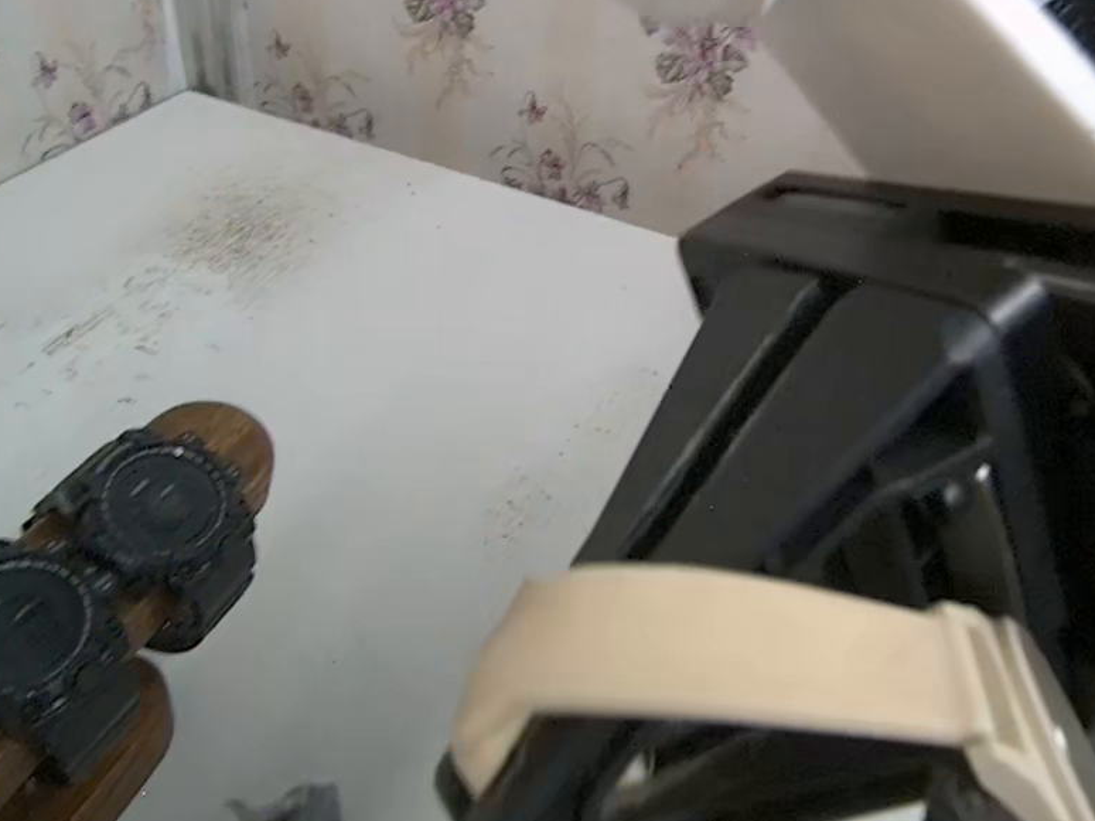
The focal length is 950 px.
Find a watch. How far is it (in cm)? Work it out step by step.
Pixel: (156, 507)
Opposite edges: (103, 448), (231, 606)
Size in the image = √((231 - 103)² + (606 - 448)²) = 203 px
Physical size ≈ 6.5 cm
Distance = focal length · physical size / size in the image = 950 · 6.5 / 203 = 30.4 cm
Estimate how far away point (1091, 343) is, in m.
0.113
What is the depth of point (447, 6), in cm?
75.1
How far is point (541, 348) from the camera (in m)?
0.566
